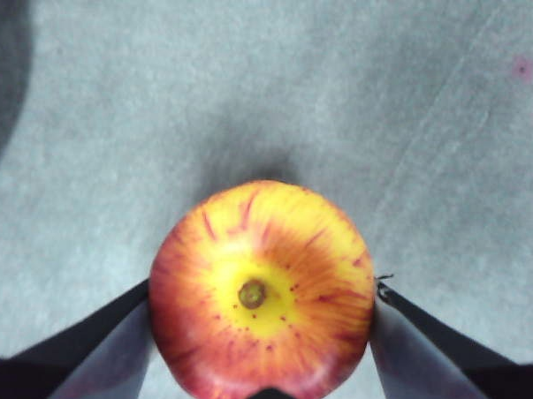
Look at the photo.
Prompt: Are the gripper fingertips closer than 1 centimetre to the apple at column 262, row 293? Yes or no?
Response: No

